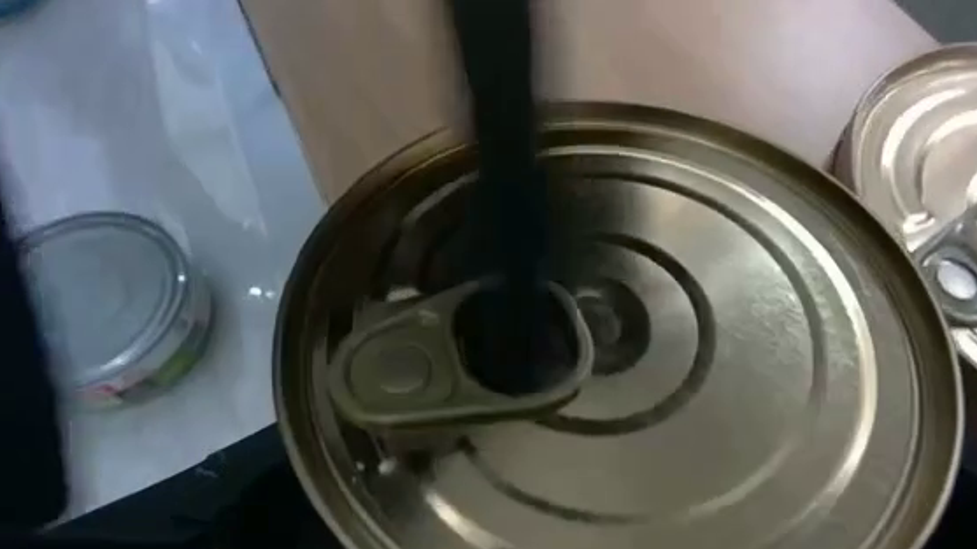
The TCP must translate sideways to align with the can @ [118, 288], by 19.9 centimetres to the left.
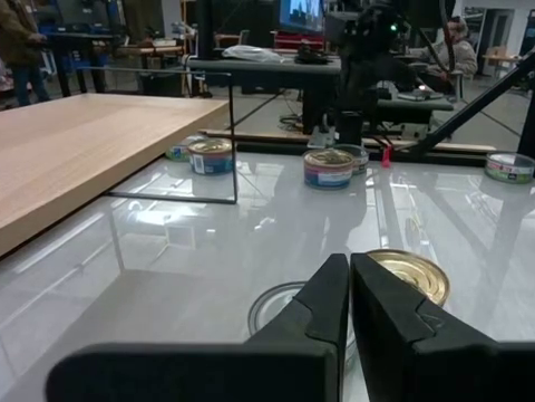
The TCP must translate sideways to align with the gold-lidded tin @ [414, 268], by 7.2 centimetres to the right.
